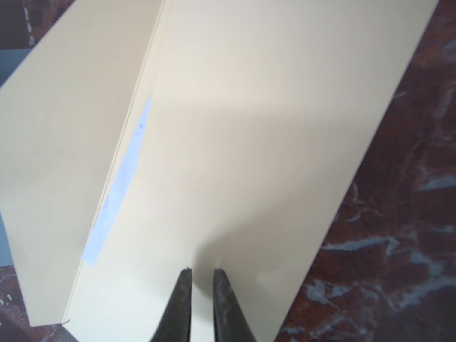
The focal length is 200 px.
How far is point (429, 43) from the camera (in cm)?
7.3
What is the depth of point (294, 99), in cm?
8.5
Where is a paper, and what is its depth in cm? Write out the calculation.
Pixel: (126, 173)
Endpoints: (87, 262), (145, 127)
Size in the image = √((145 - 87)² + (262 - 127)²) = 147 px
True size ≈ 8.5 cm
Distance from the camera = focal length · true size / size in the image = 200 · 8.5 / 147 = 11.6 cm
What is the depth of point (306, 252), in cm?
8.6
